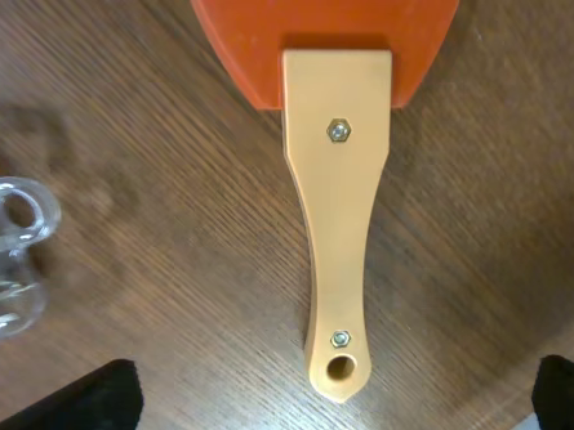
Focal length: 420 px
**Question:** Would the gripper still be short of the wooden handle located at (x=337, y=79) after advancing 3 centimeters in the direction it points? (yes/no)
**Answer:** yes

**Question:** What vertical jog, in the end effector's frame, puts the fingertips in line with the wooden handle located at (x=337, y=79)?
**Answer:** 5.8 centimeters up

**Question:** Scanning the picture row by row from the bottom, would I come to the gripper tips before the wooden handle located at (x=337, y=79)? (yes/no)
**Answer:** yes

